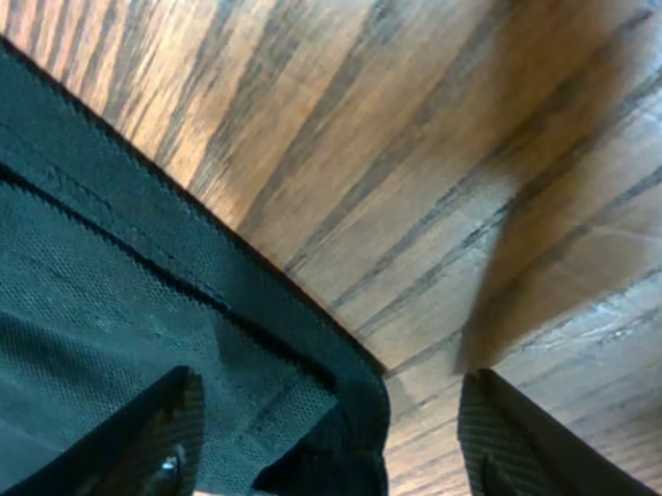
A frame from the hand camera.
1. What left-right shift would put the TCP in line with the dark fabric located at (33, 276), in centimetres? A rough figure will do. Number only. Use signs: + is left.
6
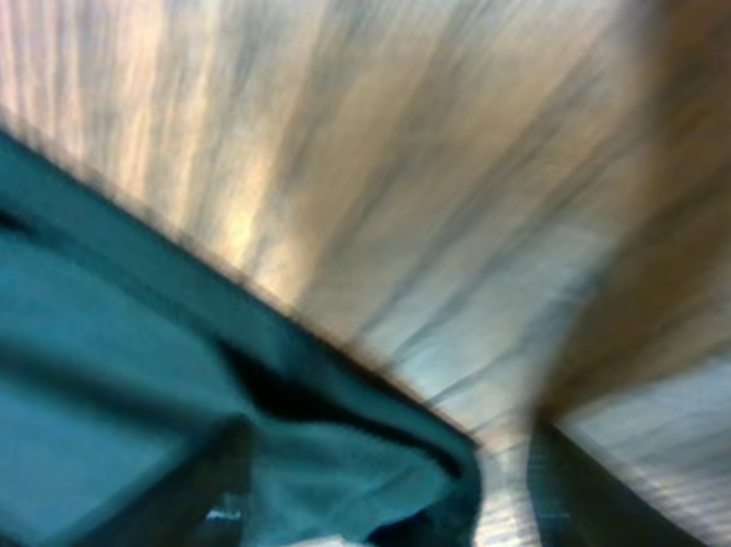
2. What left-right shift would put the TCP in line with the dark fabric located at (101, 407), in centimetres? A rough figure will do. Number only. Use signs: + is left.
8
